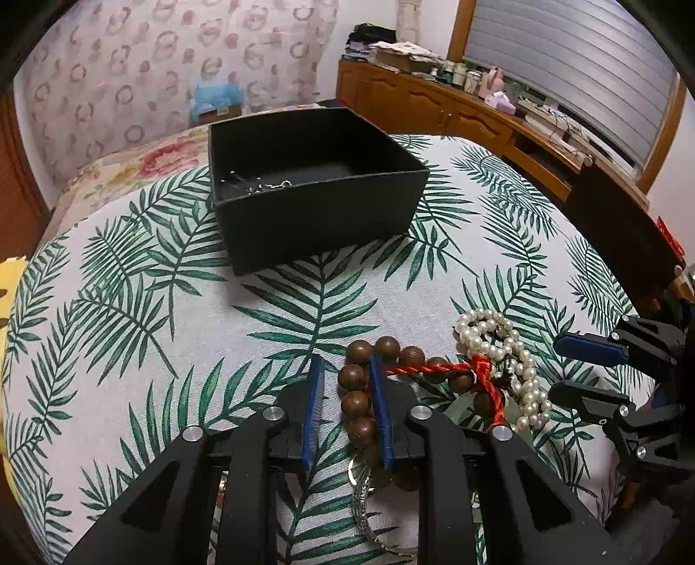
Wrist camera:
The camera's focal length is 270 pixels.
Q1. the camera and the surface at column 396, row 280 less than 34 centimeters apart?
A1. yep

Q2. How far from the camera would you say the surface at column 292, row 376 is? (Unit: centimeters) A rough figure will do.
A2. 13

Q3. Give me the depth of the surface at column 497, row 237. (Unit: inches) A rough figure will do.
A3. 8

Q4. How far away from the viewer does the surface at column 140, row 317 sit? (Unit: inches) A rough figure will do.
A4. 5

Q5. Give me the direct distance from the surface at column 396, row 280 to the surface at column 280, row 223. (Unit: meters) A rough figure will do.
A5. 0.08

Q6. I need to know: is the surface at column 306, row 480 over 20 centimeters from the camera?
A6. nope

